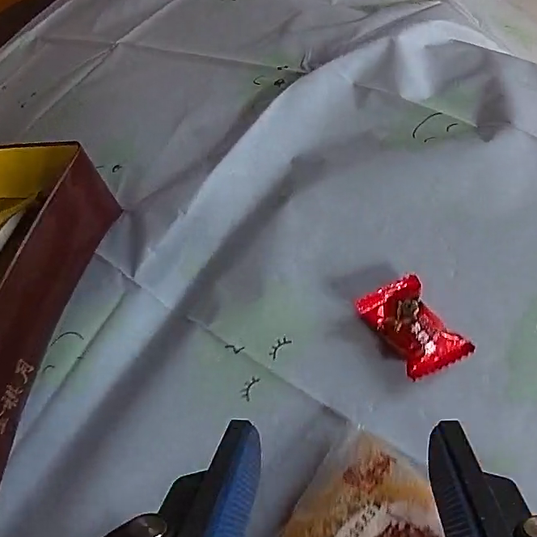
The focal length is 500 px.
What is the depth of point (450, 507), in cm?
9.3
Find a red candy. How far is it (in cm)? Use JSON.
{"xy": [392, 310], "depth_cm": 20.1}
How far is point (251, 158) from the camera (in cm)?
26.2
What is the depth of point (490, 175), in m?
0.233
